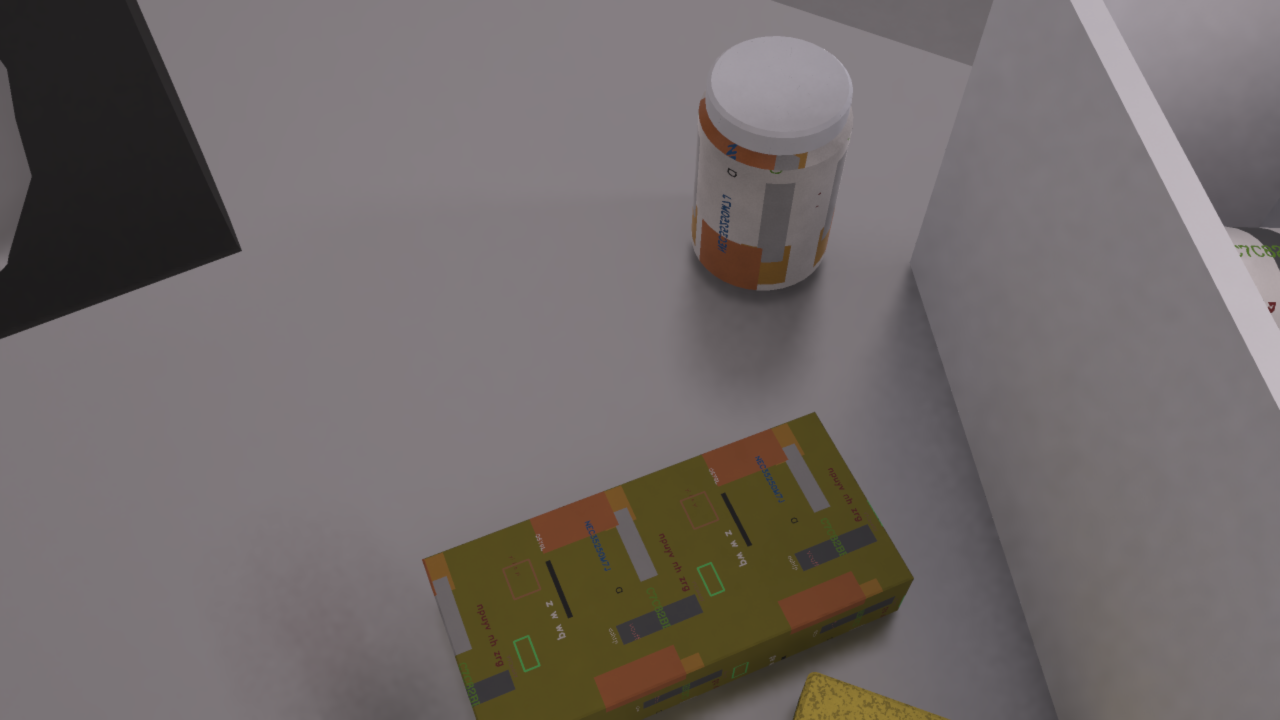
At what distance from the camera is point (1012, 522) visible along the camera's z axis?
0.51 meters

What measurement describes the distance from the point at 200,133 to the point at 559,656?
40.8 centimetres

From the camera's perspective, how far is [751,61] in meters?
0.54

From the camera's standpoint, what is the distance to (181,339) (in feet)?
1.94

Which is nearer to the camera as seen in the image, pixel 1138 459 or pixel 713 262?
pixel 1138 459

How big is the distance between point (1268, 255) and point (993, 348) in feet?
0.39

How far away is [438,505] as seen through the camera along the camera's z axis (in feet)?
1.77

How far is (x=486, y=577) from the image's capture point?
1.565 ft

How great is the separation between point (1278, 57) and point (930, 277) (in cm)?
18.4

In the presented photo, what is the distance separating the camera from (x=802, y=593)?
18.63 inches

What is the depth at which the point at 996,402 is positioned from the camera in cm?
51.6

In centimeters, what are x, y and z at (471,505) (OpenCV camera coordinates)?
(-8.1, 7.0, 53.8)

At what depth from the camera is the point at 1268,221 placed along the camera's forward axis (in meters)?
0.60

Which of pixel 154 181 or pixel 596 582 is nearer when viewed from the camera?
pixel 154 181

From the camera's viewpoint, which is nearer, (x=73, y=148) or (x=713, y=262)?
(x=73, y=148)

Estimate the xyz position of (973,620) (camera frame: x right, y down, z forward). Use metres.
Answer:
(0.150, 0.117, 0.507)

